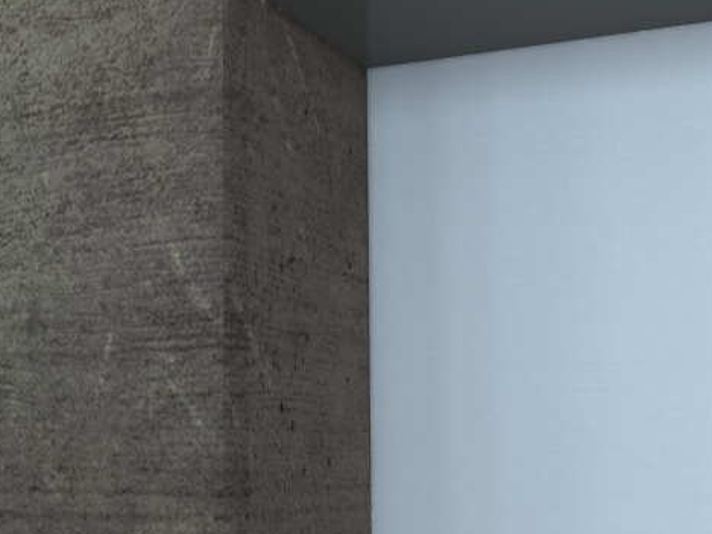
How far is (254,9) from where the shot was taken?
5.01 feet

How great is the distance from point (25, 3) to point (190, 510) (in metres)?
0.62

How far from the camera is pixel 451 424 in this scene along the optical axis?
172 cm

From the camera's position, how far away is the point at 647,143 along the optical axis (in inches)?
66.0

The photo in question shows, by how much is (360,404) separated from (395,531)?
0.17 meters

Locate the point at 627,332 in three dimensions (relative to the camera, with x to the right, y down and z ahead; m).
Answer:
(0.33, 0.08, 1.65)

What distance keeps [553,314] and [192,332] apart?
498 mm

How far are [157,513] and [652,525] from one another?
603 millimetres

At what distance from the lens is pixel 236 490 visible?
4.61 feet

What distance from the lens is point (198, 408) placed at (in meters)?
1.41

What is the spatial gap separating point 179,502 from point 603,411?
0.55 meters

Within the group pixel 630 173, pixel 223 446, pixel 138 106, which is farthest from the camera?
pixel 630 173

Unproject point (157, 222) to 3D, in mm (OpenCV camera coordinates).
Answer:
(-215, -48, 1458)

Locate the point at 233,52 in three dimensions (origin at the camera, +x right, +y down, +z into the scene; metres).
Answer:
(-0.13, -0.23, 1.47)

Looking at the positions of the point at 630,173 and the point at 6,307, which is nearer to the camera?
the point at 6,307

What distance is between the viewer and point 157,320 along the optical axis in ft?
4.73

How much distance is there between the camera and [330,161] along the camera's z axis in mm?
1698

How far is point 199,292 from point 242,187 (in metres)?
0.13

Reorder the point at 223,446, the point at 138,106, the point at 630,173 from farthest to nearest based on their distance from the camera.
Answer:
the point at 630,173 > the point at 138,106 > the point at 223,446

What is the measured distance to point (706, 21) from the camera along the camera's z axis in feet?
5.47

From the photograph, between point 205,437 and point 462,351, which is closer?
point 205,437

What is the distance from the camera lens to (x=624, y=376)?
165cm

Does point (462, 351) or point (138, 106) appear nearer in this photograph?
point (138, 106)
